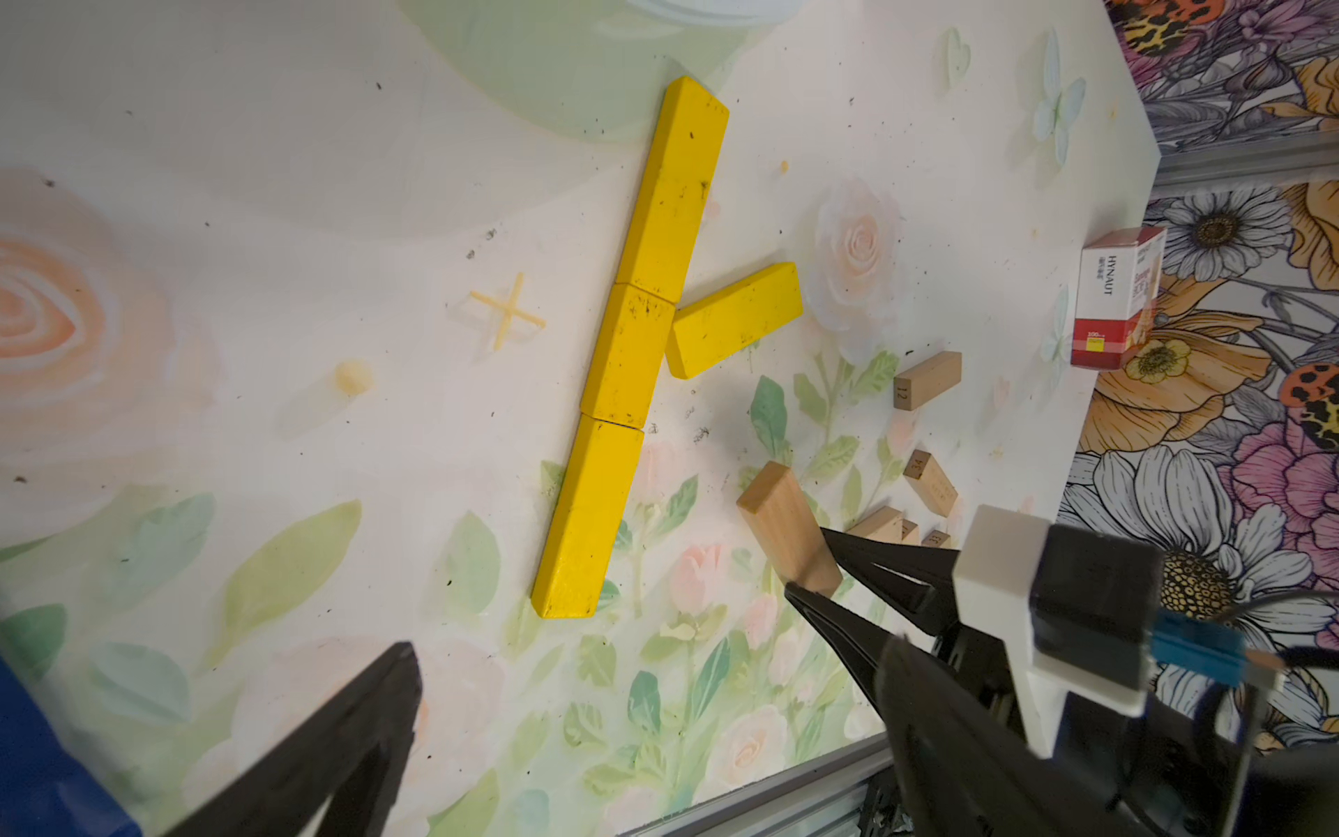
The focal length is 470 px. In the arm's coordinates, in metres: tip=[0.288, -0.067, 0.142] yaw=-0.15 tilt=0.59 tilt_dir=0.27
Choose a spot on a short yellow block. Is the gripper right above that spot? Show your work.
Short yellow block: pixel (639, 315)
Where the gripper would land: (494, 461)
Offset right in the picture ≈ 0.067 m
Offset up in the picture ≈ 0.058 m
Picture right, in the arm's axes = (cos(yaw), sin(yaw)) = (cos(-0.15), sin(-0.15)) = (0.989, -0.149)
Picture up, in the arm's axes = (-sin(yaw), cos(yaw)) = (0.149, 0.989)
Move = offset right × picture right + offset up × picture up = 0.067 × (0.989, -0.149) + 0.058 × (0.149, 0.989) = (0.075, 0.047) m
New position = tip + move = (0.288, -0.067) + (0.075, 0.047) = (0.363, -0.020) m
Length of the move = √(0.075² + 0.047²) = 0.089 m
Lined up (within 0.02 m)? 0.089 ≥ 0.02, so no
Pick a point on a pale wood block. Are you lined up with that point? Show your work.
Pale wood block: pixel (774, 507)
Where the gripper would land: (494, 461)
Offset right in the picture ≈ 0.119 m
Offset up in the picture ≈ -0.029 m
Picture right, in the arm's axes = (cos(yaw), sin(yaw)) = (cos(-0.15), sin(-0.15)) = (0.989, -0.149)
Picture up, in the arm's axes = (-sin(yaw), cos(yaw)) = (0.149, 0.989)
Move = offset right × picture right + offset up × picture up = 0.119 × (0.989, -0.149) + (-0.029) × (0.149, 0.989) = (0.113, -0.046) m
New position = tip + move = (0.288, -0.067) + (0.113, -0.046) = (0.401, -0.113) m
Length of the move = √(0.113² + (-0.046)²) = 0.122 m
Lined up (within 0.02 m)? 0.122 ≥ 0.02, so no
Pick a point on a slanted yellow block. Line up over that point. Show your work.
Slanted yellow block: pixel (690, 129)
Where the gripper would land: (494, 461)
Offset right in the picture ≈ 0.097 m
Offset up in the picture ≈ 0.135 m
Picture right, in the arm's axes = (cos(yaw), sin(yaw)) = (cos(-0.15), sin(-0.15)) = (0.989, -0.149)
Picture up, in the arm's axes = (-sin(yaw), cos(yaw)) = (0.149, 0.989)
Move = offset right × picture right + offset up × picture up = 0.097 × (0.989, -0.149) + 0.135 × (0.149, 0.989) = (0.116, 0.119) m
New position = tip + move = (0.288, -0.067) + (0.116, 0.119) = (0.404, 0.052) m
Length of the move = √(0.116² + 0.119²) = 0.166 m
Lined up before moving (within 0.02 m)? 0.166 ≥ 0.02, so no
